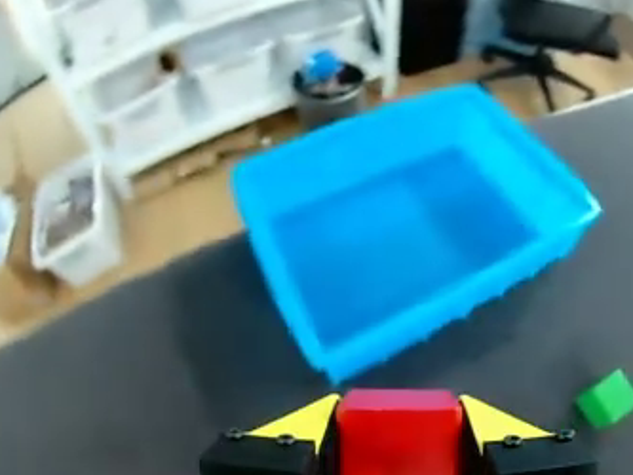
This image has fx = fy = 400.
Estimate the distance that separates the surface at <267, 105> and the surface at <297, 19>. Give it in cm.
~34.7 cm

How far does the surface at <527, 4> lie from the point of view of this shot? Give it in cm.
~109.7 cm

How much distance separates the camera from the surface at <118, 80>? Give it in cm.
~124.8 cm

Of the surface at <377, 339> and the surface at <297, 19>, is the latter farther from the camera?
yes

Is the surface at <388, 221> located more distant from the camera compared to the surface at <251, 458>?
yes

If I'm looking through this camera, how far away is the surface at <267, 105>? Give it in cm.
~139.1 cm

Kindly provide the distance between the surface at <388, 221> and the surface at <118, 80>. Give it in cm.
~132.9 cm

